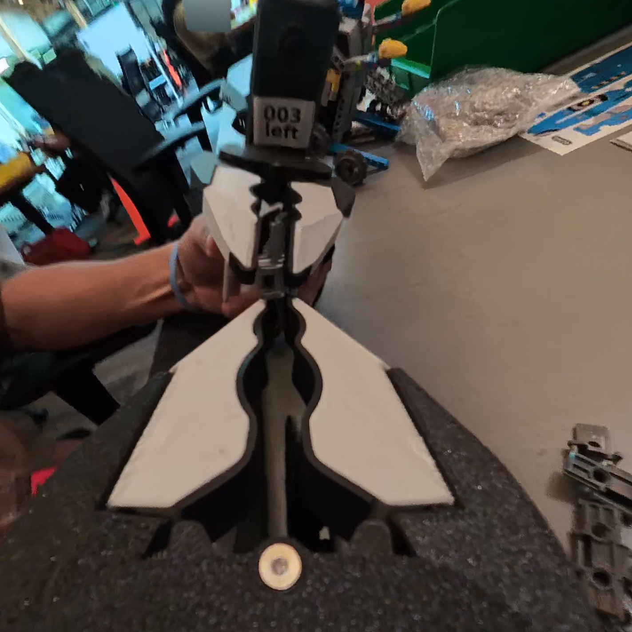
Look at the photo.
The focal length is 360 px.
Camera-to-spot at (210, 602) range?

4.4 centimeters.

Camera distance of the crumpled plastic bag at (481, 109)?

34.3 centimeters.

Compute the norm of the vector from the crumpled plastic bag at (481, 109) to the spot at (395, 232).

12.9 centimeters.

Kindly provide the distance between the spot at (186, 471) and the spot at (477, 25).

49.1 centimeters.

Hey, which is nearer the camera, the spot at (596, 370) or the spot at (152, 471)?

The spot at (152, 471).

